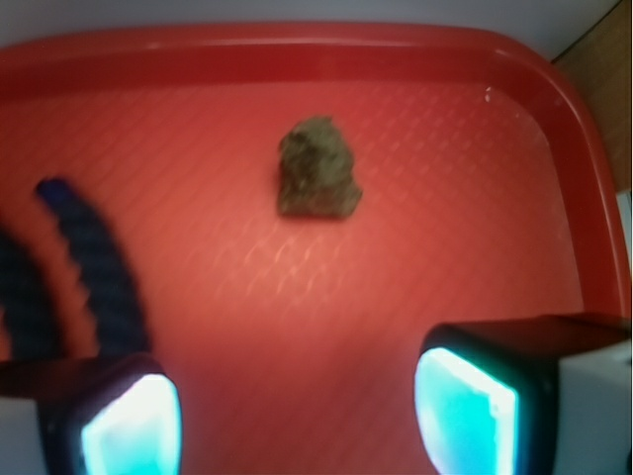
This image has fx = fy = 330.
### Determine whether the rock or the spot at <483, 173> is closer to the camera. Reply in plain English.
The rock is closer.

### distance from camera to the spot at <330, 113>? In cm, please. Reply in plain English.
The spot at <330, 113> sits about 14.2 cm away.

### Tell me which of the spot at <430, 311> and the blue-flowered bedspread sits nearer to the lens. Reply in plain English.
I can't find the blue-flowered bedspread in this picture.

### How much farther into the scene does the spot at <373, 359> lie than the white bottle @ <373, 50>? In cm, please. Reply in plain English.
There isn't a white bottle in this view.

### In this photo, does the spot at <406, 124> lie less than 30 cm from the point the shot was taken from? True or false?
True.

